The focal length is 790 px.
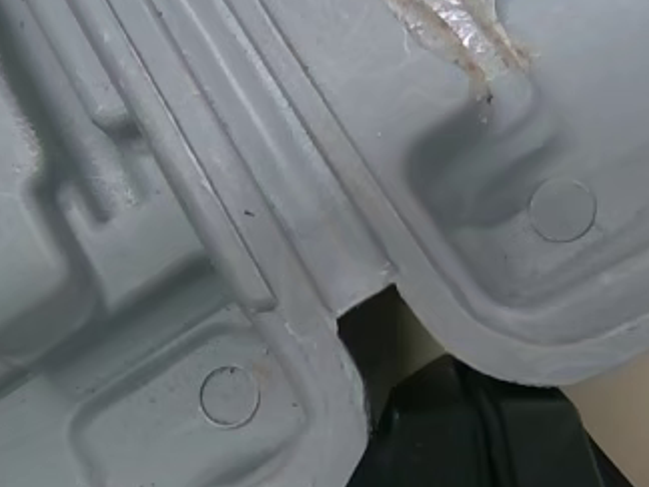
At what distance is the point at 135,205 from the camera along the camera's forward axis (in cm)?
10.0

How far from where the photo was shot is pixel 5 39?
109 millimetres

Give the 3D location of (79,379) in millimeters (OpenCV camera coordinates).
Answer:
(-32, 18, 106)

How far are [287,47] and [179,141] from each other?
1.7cm

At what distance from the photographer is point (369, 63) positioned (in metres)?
0.090

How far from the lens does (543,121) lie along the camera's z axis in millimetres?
92

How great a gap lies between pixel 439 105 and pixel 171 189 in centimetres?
3.3

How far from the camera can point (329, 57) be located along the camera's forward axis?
0.091m

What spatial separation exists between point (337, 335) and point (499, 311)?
17mm

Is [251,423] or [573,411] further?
[251,423]

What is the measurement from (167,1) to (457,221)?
4.4 cm

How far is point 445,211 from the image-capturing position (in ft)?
0.287

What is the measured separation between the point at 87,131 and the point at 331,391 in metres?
0.048

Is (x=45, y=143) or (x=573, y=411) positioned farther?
(x=45, y=143)

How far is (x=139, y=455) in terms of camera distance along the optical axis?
102 mm

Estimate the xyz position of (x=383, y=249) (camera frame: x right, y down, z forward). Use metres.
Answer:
(0.006, 0.001, 0.082)

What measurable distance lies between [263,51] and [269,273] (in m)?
0.026

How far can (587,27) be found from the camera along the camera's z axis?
0.314 ft

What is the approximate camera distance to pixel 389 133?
0.283 feet

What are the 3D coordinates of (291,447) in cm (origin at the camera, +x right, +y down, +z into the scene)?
(-0.4, 2.2, 8.5)

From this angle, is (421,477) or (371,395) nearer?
(421,477)
